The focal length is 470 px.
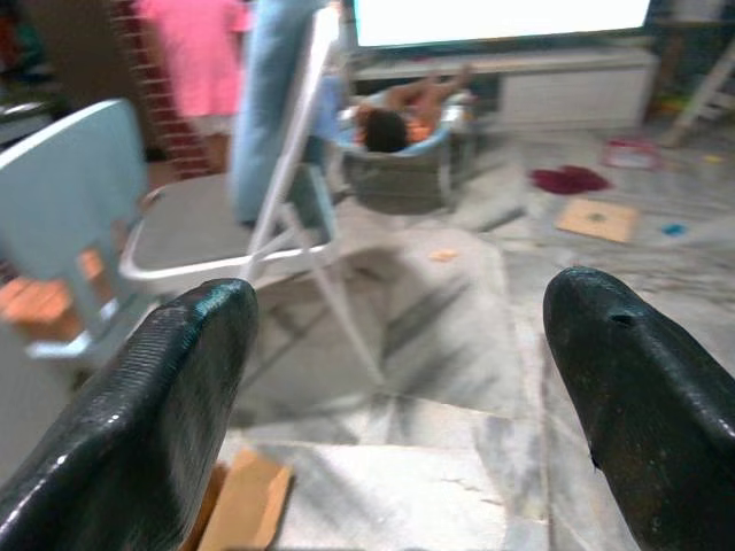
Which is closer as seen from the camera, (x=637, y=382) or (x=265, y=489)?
(x=637, y=382)

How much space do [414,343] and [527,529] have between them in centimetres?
45.8

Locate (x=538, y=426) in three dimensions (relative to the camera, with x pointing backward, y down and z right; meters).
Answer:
(-0.920, 0.297, 0.330)

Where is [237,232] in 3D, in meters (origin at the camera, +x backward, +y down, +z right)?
(-0.850, -0.078, -0.240)

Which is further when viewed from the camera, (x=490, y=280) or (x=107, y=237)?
(x=490, y=280)

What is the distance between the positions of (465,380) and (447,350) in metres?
0.094

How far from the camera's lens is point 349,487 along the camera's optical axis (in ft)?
2.852

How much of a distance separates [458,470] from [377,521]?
0.176 meters

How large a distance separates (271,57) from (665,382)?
2.370ft

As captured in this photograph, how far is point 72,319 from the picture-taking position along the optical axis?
2.658 ft

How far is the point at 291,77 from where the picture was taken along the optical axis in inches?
27.43

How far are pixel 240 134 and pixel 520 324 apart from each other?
766 millimetres

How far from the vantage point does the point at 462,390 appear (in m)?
1.003

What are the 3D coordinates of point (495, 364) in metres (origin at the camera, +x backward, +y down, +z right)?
(-1.048, 0.199, 0.280)

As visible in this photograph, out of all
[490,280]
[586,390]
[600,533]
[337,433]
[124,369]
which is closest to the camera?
[124,369]

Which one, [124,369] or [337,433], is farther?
[337,433]

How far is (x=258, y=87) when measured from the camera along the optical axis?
0.712m

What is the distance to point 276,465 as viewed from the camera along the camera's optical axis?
874mm

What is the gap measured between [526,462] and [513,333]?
32.5 cm

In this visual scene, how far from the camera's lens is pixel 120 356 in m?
0.064

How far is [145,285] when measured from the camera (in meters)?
0.777

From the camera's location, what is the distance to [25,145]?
2.167 feet

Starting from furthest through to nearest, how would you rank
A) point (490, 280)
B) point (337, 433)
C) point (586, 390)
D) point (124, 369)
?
point (490, 280)
point (337, 433)
point (586, 390)
point (124, 369)
